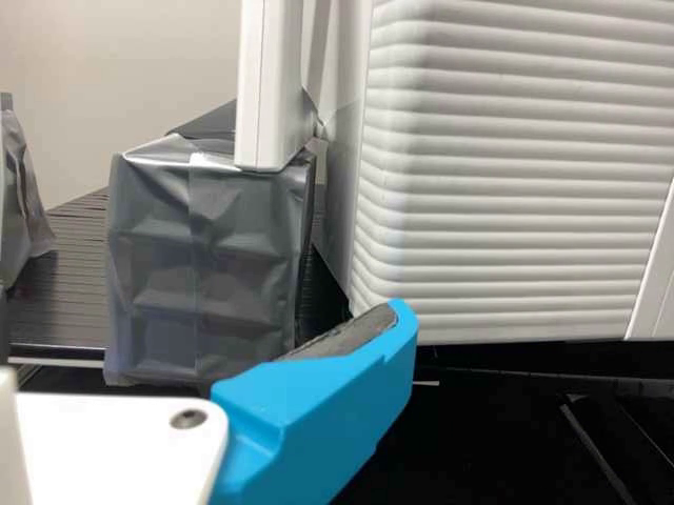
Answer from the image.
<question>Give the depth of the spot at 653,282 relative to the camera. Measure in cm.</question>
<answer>21.0 cm</answer>
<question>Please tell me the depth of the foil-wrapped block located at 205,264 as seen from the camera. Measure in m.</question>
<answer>0.212 m</answer>
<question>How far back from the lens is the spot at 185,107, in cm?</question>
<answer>69.9 cm</answer>
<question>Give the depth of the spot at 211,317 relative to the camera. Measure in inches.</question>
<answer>8.8 in</answer>
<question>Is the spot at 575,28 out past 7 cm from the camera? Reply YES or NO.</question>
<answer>YES</answer>
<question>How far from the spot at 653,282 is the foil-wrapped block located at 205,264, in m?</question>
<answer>0.203 m</answer>
